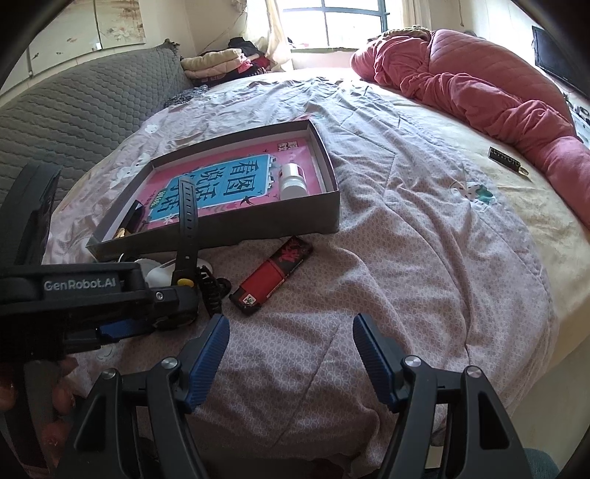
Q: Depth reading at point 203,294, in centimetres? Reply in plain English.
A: That's 16.5cm.
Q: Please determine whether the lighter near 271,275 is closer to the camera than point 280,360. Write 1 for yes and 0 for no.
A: 0
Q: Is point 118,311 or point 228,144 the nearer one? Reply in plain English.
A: Point 118,311 is closer.
